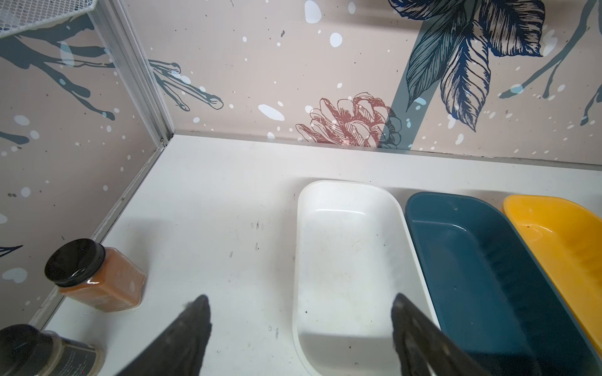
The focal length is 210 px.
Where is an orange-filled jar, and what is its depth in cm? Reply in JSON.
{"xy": [95, 276], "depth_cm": 21.7}
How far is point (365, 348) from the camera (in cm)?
26.5
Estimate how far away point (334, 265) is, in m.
0.33
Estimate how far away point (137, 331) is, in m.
0.26
